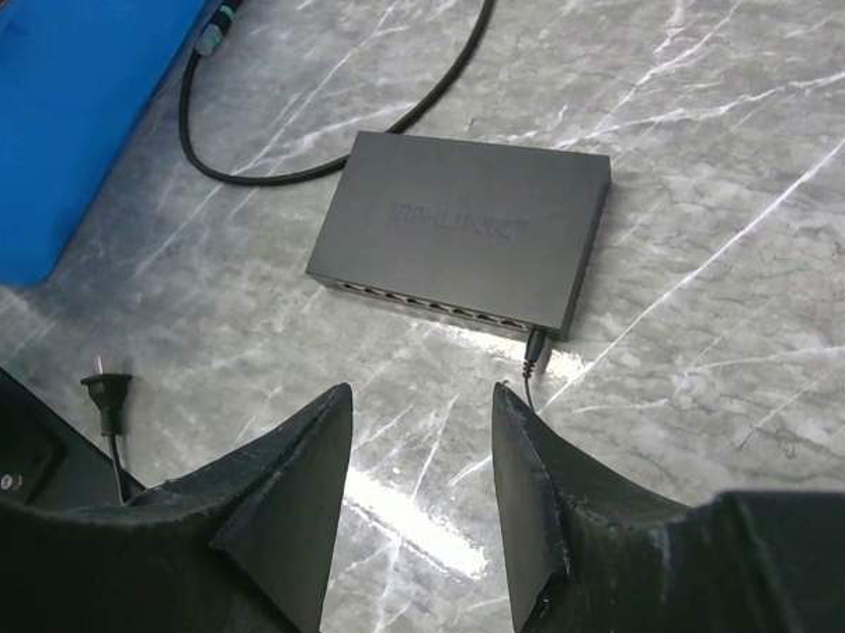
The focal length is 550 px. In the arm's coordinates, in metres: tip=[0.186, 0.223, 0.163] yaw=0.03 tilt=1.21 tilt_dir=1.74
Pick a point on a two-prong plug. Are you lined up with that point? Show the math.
Two-prong plug: pixel (107, 397)
Spot straight below the gripper: (533, 454)
Offset right in the image ~ -0.282 m
Offset up in the image ~ 0.042 m
Image right, in the arm's axes = (cos(yaw), sin(yaw)) = (cos(0.03), sin(0.03)) = (1.000, 0.030)
Image up, in the arm's axes = (-sin(yaw), cos(yaw)) = (-0.030, 1.000)
Move = offset right * image right + offset up * image up = -0.282 * (1.000, 0.030) + 0.042 * (-0.030, 1.000) = (-0.283, 0.034) m
Target = tip + move = (0.186, 0.223) + (-0.283, 0.034) = (-0.097, 0.257) m
Distance to move = sqrt((-0.283)**2 + 0.034**2) = 0.285 m
Lined up (within 0.02 m)? 0.285 >= 0.02, so no
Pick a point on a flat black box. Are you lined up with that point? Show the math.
Flat black box: pixel (463, 223)
Spot straight below the gripper: (533, 454)
Offset right in the image ~ -0.027 m
Offset up in the image ~ 0.125 m
Image right, in the arm's axes = (cos(yaw), sin(yaw)) = (cos(0.03), sin(0.03)) = (1.000, 0.030)
Image up, in the arm's axes = (-sin(yaw), cos(yaw)) = (-0.030, 1.000)
Move = offset right * image right + offset up * image up = -0.027 * (1.000, 0.030) + 0.125 * (-0.030, 1.000) = (-0.031, 0.124) m
Target = tip + move = (0.186, 0.223) + (-0.031, 0.124) = (0.155, 0.347) m
Distance to move = sqrt((-0.031)**2 + 0.124**2) = 0.128 m
Lined up (within 0.02 m)? 0.128 >= 0.02, so no
